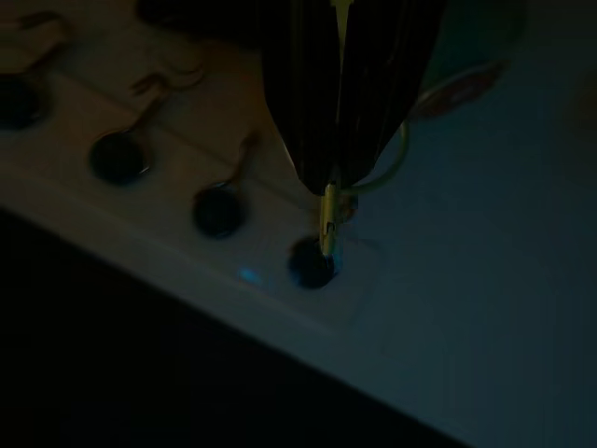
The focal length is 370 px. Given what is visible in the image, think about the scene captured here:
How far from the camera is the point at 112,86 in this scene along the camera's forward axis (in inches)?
5.82

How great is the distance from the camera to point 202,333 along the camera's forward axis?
0.16 metres

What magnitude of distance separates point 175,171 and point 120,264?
0.04 metres

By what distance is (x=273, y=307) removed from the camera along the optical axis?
0.16 meters

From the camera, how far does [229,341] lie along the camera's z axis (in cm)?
15.9

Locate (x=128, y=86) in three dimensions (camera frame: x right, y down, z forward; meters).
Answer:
(-0.069, -0.058, 0.148)

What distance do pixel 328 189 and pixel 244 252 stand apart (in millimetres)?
67

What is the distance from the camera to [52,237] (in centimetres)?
15.0

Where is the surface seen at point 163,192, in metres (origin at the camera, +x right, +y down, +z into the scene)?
(-0.056, -0.016, 0.152)

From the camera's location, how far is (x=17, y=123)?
14.3 cm

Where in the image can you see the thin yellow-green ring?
(393, 169)

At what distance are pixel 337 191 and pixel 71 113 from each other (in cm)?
11.6

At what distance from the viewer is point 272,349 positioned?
161 mm

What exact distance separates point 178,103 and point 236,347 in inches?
4.15

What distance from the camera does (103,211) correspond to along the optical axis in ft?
0.49
